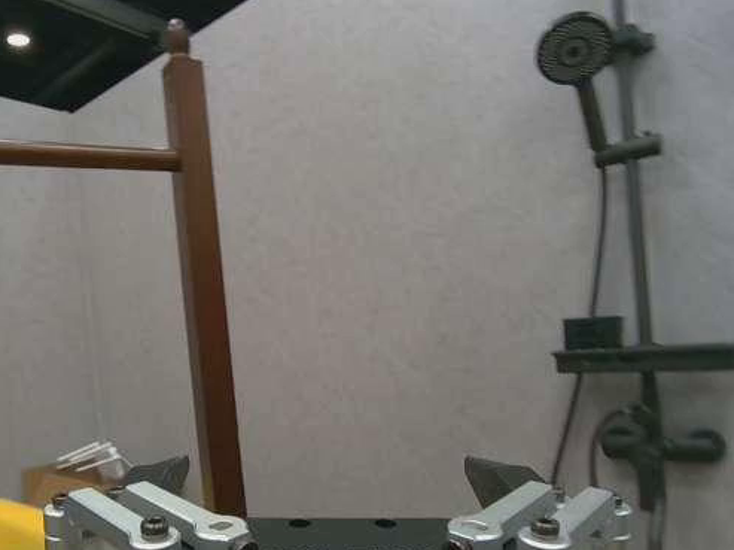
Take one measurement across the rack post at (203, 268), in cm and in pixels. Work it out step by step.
Actual span ≈ 4.1 cm
Edge pixels: (182, 270), (220, 267)
Apparent span = √((220 − 182)² + (270 − 267)²) = 38 px
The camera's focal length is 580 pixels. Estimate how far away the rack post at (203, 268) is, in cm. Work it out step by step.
Depth = focal length × actual span ÷ apparent span = 580 × 4.1 ÷ 38 = 62.6 cm
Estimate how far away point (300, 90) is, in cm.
158.8
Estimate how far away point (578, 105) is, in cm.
111.7
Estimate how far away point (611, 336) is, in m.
1.021
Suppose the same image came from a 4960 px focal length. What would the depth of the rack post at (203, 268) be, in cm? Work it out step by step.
Depth = focal length × actual span ÷ apparent span = 4960 × 4.1 ÷ 38 = 535.2 cm
